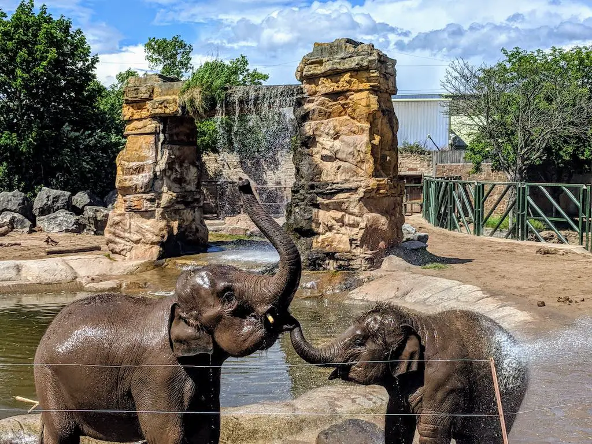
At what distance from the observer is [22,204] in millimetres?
21391

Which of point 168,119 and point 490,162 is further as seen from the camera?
point 490,162

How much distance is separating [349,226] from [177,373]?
29.4 feet

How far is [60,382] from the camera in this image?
13.4ft

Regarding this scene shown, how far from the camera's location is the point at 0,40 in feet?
74.1

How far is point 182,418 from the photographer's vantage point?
12.8 ft

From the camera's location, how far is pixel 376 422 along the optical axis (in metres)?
5.70

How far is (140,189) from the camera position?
15.4 meters

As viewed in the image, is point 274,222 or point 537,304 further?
point 537,304

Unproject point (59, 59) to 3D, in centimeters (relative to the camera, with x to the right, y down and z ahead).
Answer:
(-782, -538, 2322)

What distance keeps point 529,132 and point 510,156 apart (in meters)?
1.13

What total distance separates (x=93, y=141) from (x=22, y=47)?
3.75 metres

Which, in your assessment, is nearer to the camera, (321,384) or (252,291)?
(252,291)

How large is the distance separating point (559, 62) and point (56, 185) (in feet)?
66.7

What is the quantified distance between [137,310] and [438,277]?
7536 millimetres

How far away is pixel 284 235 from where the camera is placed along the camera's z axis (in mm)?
3838

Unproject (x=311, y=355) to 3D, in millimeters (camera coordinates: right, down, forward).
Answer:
(91, 791, 4172)

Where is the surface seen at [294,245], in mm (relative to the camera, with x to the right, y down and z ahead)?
(-8, 129, 3865)

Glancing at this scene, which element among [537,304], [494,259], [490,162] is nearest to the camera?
[537,304]

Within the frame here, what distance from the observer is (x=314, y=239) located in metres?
13.0

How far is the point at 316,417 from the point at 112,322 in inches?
91.5

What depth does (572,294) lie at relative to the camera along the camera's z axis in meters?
10.5

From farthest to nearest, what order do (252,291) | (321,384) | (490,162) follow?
(490,162), (321,384), (252,291)
